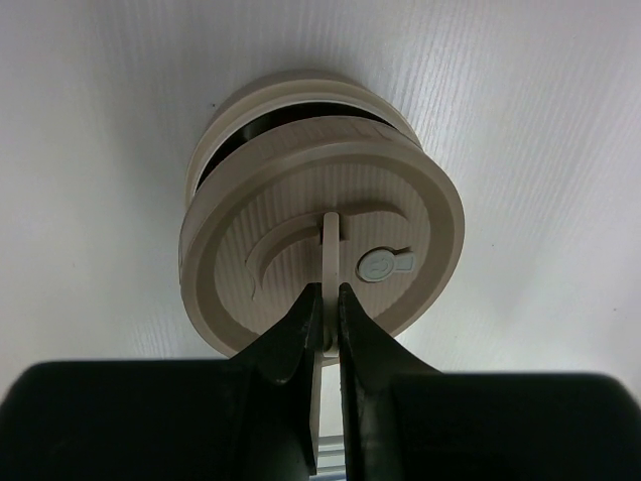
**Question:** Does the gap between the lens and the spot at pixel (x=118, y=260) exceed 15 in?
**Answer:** No.

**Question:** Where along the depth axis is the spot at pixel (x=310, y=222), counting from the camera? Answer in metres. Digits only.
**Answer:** 0.144

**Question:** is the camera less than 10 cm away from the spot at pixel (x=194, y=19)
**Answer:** No.

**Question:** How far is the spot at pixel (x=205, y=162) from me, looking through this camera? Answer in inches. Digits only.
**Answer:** 6.3

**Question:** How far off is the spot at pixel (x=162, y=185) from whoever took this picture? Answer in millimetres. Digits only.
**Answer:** 214

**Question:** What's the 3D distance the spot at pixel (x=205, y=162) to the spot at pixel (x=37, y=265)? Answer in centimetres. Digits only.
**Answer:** 14.5

